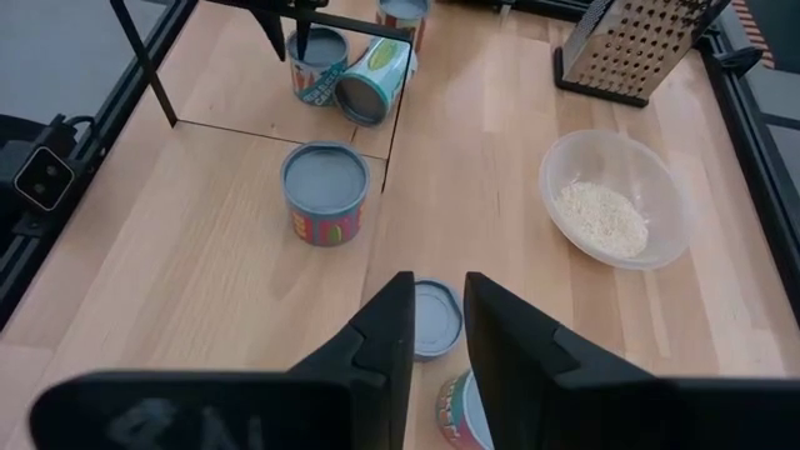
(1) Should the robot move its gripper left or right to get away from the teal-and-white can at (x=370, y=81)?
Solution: right
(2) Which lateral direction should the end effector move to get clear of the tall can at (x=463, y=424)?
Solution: left
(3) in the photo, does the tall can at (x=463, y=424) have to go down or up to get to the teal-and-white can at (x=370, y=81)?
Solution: up
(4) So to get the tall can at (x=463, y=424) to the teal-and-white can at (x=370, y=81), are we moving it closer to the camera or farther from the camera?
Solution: farther
